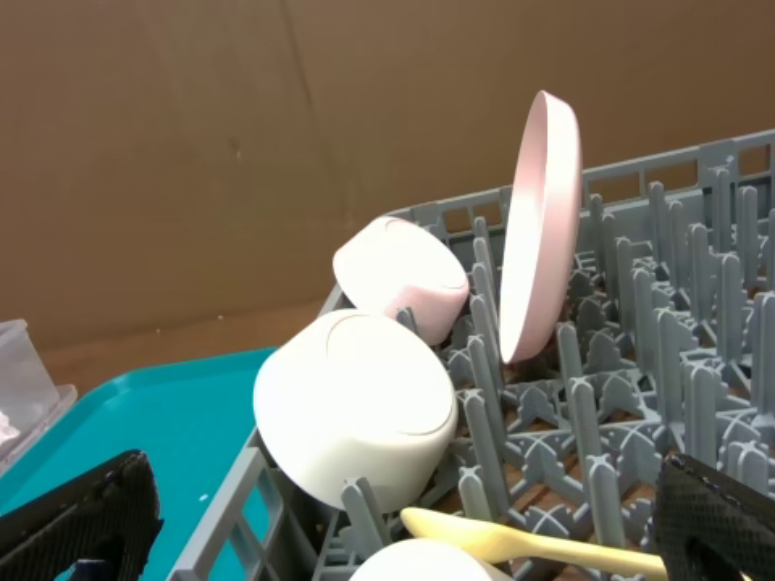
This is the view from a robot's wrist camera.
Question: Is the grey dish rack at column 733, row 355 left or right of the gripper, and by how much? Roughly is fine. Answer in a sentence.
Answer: Lining my fingers up with the grey dish rack at column 733, row 355 takes a sideways move of 22cm right.

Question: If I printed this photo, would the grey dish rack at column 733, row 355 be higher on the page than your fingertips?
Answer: Yes.

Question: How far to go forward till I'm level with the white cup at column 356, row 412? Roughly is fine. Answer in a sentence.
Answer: The fingertips would draw even with the white cup at column 356, row 412 after a forward move of 14cm.

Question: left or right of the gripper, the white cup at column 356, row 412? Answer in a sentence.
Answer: In this image, the white cup at column 356, row 412 sits on the gripper's left.

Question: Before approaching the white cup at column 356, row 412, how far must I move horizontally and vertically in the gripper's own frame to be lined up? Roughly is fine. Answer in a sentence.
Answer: The sideways and vertical offset from the gripper's axis to the white cup at column 356, row 412 is 2cm left and 9cm down.

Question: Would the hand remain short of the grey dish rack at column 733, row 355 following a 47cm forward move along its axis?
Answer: no

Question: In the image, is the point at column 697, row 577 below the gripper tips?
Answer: Yes.

